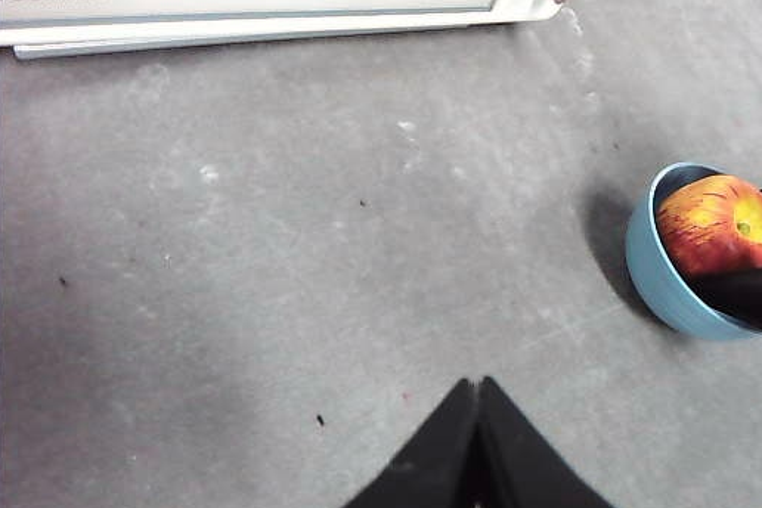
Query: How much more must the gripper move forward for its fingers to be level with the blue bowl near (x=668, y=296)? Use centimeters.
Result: 24.8 centimeters in the pointing direction.
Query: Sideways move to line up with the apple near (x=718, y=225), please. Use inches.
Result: Something like 5.4 inches right.
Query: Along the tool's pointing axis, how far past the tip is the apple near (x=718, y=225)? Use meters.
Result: Close to 0.261 meters.
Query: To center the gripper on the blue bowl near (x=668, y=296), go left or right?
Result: I'd say right.
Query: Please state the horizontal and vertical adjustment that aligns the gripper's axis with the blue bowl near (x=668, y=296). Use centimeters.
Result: It's 10.9 centimeters right and 9.9 centimeters down.
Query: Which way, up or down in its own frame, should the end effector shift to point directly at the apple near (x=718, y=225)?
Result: It's down.
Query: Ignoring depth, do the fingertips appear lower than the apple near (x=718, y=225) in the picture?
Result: Yes.
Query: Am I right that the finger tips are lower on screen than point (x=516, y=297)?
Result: Yes.
